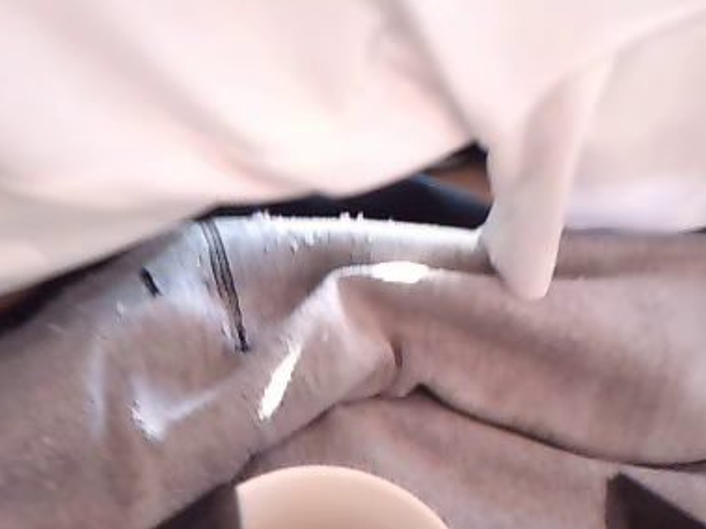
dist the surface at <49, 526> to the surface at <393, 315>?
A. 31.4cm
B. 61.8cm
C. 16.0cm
C
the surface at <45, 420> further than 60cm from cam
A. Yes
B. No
B
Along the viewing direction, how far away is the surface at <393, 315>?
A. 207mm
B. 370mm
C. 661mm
B
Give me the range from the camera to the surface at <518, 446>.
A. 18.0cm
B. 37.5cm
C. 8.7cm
B
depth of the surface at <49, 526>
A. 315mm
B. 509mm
A
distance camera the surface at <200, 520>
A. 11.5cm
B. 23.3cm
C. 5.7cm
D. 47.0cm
A
